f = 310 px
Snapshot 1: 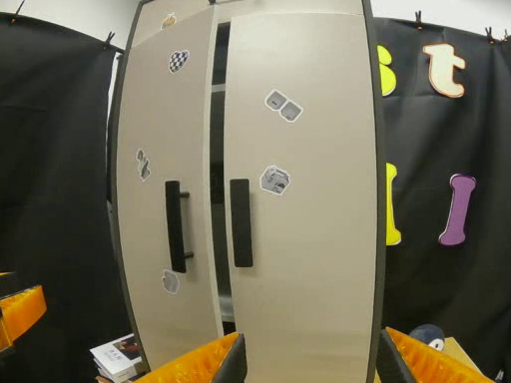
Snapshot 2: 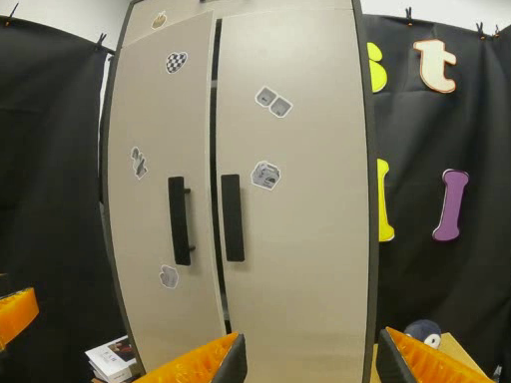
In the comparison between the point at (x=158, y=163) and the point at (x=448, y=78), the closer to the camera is the point at (x=158, y=163).
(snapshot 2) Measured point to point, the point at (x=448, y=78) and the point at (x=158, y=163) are 1.044 m apart.
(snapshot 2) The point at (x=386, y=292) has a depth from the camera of 0.948 m.
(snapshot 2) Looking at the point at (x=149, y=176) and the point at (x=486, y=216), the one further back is the point at (x=486, y=216).
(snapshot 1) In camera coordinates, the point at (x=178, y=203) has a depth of 0.503 m.
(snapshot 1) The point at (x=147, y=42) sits 0.571 m from the camera.
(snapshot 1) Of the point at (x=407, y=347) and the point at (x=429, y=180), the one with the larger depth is the point at (x=429, y=180).
